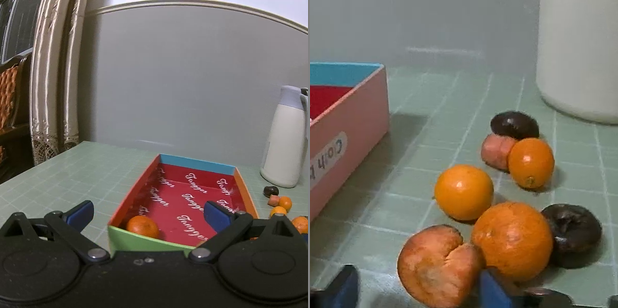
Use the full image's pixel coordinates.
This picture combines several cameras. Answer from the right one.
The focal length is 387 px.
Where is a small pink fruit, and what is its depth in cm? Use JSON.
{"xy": [498, 150], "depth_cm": 25.6}
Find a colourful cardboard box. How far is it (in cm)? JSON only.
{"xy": [318, 176], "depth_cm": 22.5}
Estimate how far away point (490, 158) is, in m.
0.263
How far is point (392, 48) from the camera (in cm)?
52.5
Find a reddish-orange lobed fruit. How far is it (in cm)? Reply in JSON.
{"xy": [439, 268], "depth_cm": 15.8}
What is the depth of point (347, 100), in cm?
24.4
